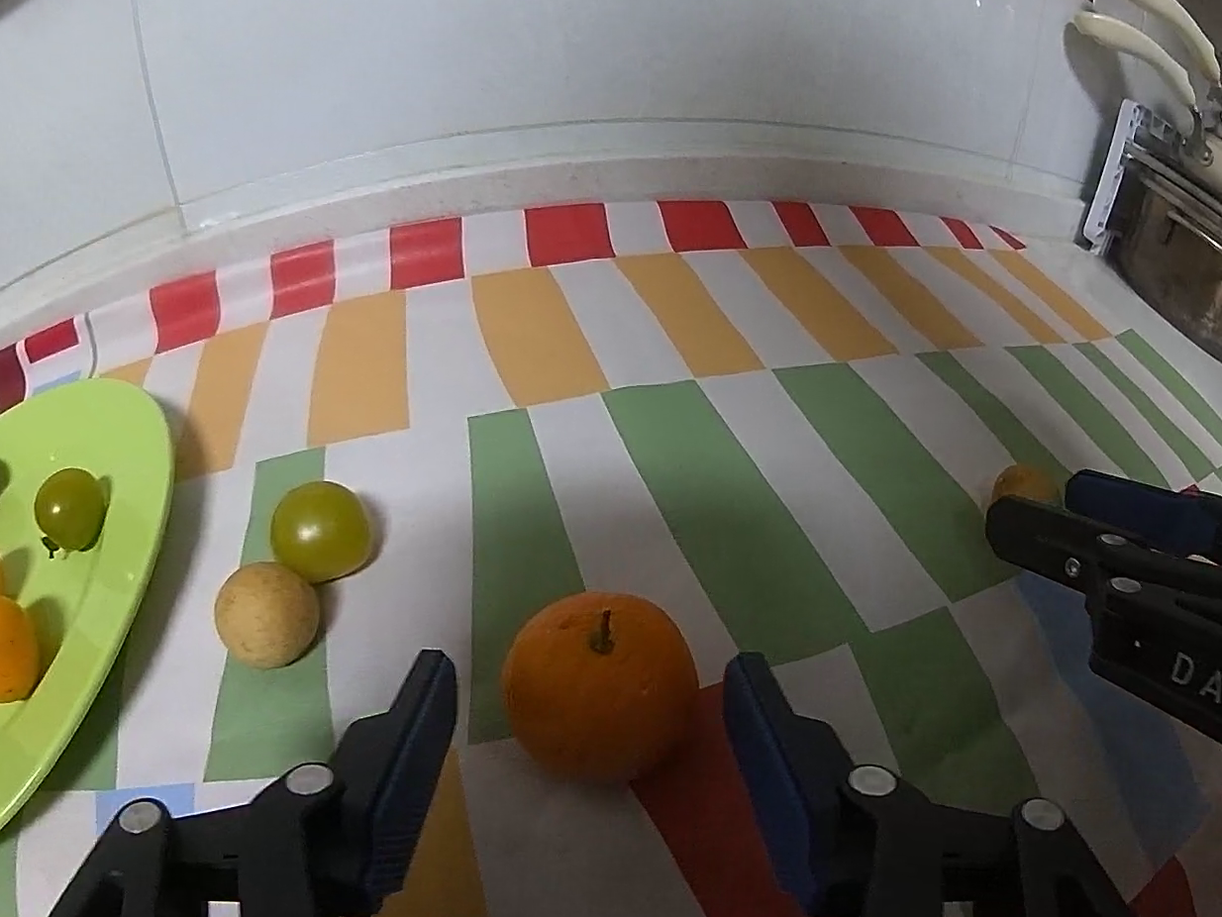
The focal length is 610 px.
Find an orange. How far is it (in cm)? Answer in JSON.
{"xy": [602, 689], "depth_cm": 10.7}
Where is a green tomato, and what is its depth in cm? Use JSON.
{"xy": [320, 531], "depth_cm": 14.8}
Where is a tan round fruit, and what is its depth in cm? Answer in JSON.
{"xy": [267, 615], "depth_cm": 12.9}
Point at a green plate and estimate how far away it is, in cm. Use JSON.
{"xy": [102, 610], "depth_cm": 13.1}
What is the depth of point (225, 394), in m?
0.220
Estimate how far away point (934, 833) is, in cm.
6.1
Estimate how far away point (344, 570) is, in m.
0.154
